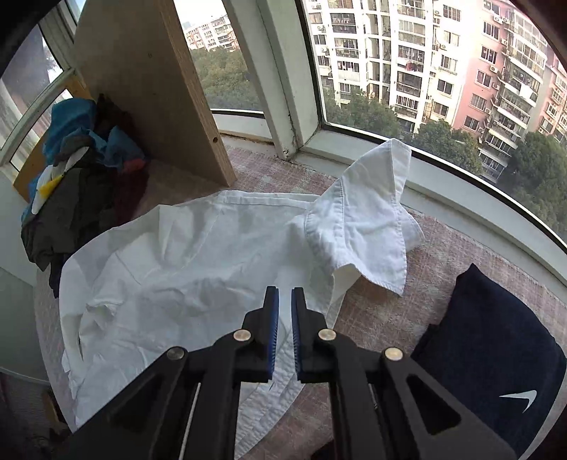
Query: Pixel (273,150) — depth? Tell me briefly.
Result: The distance between the lens and pixel (273,150) is 29.3 centimeters.
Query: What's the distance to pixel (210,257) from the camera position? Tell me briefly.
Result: The camera depth at pixel (210,257) is 18.9 centimeters.
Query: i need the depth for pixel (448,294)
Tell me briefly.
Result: The distance from the camera to pixel (448,294) is 16.4 centimeters.
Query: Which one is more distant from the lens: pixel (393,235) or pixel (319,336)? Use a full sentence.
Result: Of the two, pixel (393,235) and pixel (319,336), the farther is pixel (393,235).
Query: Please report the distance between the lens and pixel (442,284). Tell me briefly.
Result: Pixel (442,284) has a depth from the camera of 17.0 centimeters.
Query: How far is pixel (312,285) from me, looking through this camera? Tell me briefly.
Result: The depth of pixel (312,285) is 15.1 centimeters.
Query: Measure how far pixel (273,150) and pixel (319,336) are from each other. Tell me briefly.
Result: Between pixel (273,150) and pixel (319,336), the distance is 27.4 centimeters.
